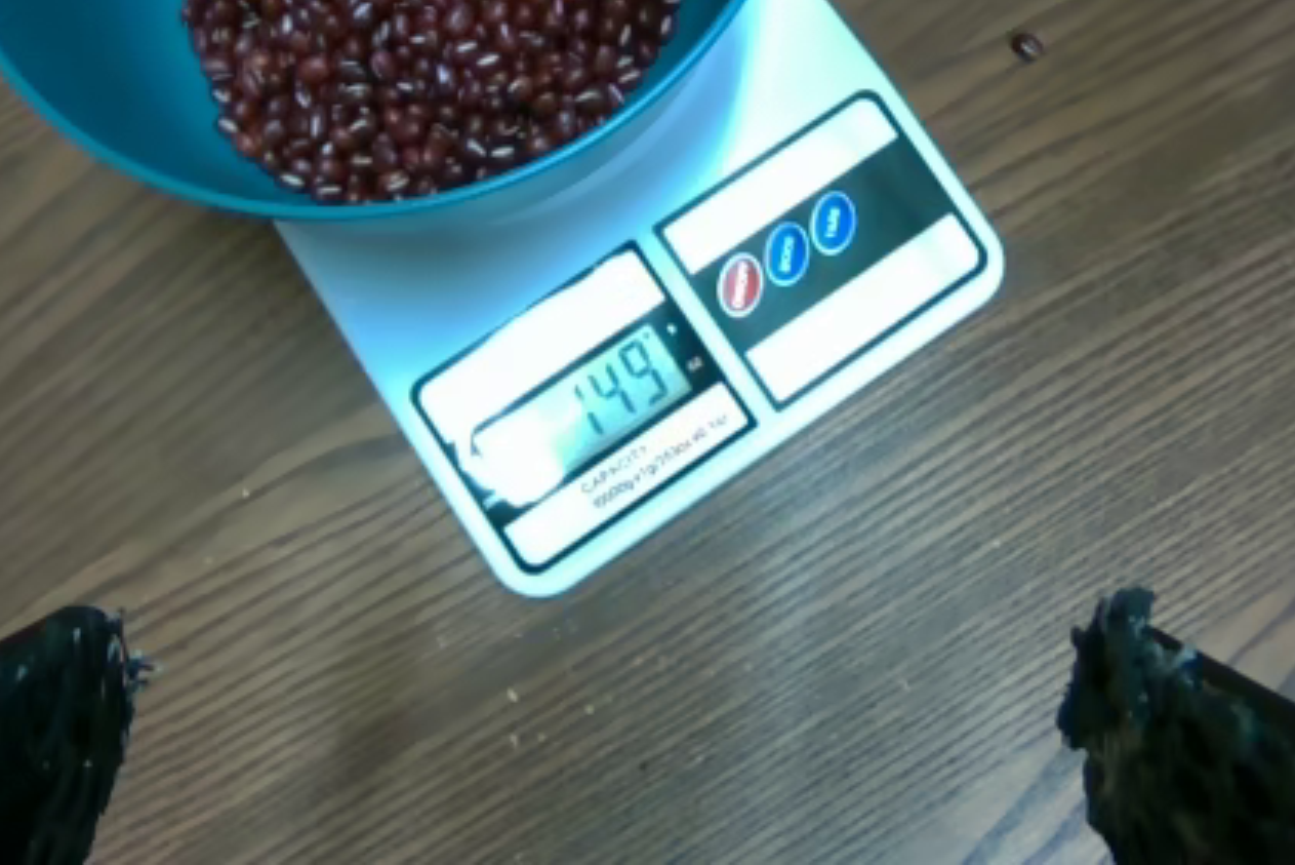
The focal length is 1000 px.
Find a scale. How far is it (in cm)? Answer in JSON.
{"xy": [607, 340], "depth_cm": 25.0}
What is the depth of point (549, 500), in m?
0.244
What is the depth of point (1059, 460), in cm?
25.9
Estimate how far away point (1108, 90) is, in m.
0.279
